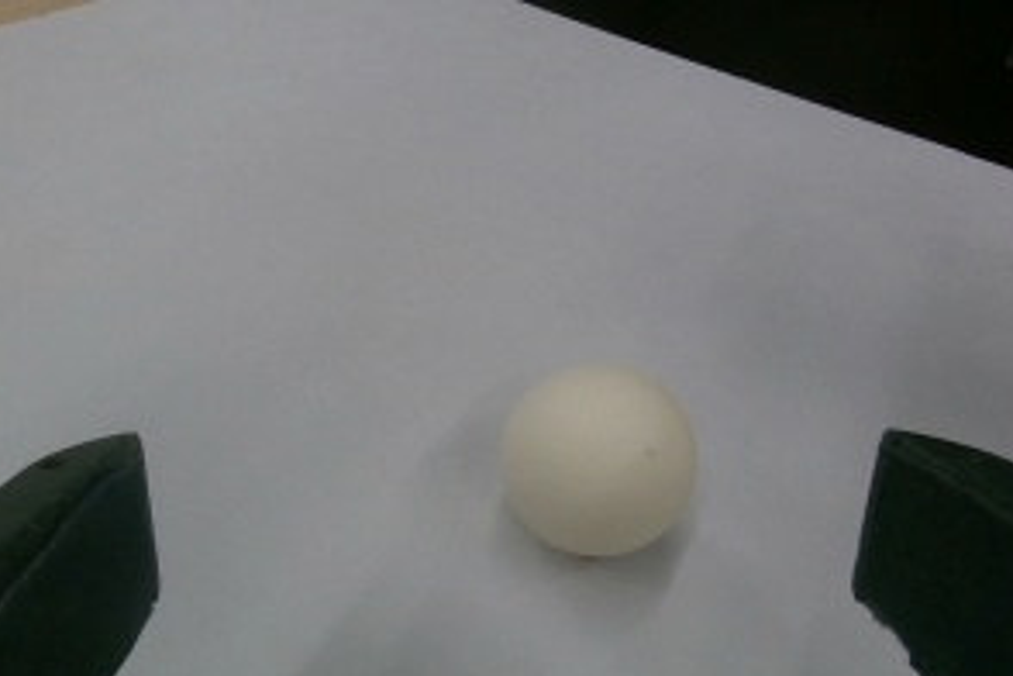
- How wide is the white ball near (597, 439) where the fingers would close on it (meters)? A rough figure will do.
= 0.04
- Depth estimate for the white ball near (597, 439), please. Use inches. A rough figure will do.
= 6
